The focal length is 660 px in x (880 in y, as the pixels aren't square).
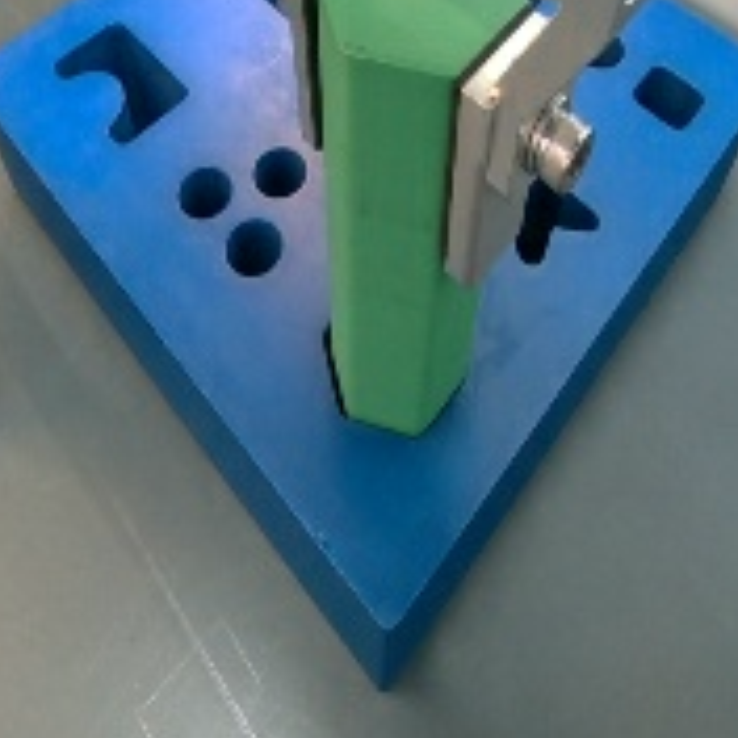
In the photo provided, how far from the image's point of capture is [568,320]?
202 millimetres

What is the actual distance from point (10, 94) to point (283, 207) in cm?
11.4

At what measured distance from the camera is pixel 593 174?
22.6cm

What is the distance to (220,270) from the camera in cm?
20.8

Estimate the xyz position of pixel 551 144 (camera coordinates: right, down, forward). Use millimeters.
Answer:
(32, -29, 112)

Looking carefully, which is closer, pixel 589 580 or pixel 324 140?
pixel 324 140

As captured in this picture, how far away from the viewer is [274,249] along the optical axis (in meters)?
0.222

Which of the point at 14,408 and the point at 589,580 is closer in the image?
the point at 589,580

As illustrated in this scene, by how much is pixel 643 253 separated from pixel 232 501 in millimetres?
152

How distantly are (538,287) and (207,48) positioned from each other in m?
0.147

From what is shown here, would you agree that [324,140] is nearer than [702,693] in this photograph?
Yes

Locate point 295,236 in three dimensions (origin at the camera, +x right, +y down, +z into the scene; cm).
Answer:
(-2.4, -3.3, 21.3)

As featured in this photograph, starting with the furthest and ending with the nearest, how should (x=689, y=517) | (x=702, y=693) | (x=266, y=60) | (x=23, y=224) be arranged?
(x=23, y=224), (x=266, y=60), (x=689, y=517), (x=702, y=693)

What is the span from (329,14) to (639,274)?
13.5 cm

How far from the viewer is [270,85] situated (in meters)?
0.243

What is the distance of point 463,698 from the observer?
205 millimetres

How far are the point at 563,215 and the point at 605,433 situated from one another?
62mm

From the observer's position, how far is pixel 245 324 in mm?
200

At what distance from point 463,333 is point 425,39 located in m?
0.068

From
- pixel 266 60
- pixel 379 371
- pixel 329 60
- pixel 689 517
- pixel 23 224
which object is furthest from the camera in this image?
pixel 23 224

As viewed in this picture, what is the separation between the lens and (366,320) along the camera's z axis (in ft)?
0.517

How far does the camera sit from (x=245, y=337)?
7.78 inches

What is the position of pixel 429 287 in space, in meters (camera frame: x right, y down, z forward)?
(0.014, -0.014, 0.145)
